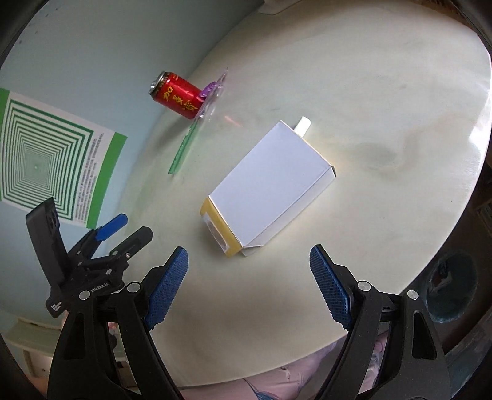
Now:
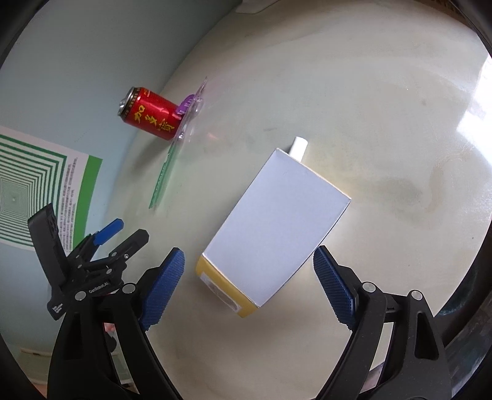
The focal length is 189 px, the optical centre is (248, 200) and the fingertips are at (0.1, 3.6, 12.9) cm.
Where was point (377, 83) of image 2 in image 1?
[366, 72]
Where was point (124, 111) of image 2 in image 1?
[155, 91]
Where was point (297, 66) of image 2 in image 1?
[303, 60]
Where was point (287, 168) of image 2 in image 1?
[283, 135]
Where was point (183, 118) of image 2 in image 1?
[205, 100]
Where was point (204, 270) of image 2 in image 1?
[207, 210]
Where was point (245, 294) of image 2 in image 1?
[234, 233]
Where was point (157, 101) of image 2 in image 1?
[184, 85]
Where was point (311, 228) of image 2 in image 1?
[294, 182]
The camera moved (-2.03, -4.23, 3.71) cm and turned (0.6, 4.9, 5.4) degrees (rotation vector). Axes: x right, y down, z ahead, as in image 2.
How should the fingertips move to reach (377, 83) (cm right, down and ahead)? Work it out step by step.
Match in image 1: (366, 72)
Lens distortion: too large to triangulate
Depth by eye ≈ 12.5 cm
Right of the camera ≈ 12.7 cm
Down from the camera ≈ -11.5 cm
Offset = (right, down, depth) − fingertips = (12.7, -11.5, 12.5) − (0.1, 3.6, 12.9) = (12.6, -15.1, -0.4) cm
Would closing now pinch that exact spot? no
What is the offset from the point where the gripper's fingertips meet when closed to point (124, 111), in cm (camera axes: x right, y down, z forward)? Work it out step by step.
Match in image 1: (155, 91)
Lens distortion: too large to triangulate
Depth by eye ≈ 21.7 cm
Right of the camera ≈ -18.8 cm
Down from the camera ≈ -13.4 cm
Offset = (right, down, depth) − fingertips = (-18.8, -13.4, 21.7) − (0.1, 3.6, 12.9) = (-18.9, -17.0, 8.8) cm
Would closing now pinch that exact spot? no
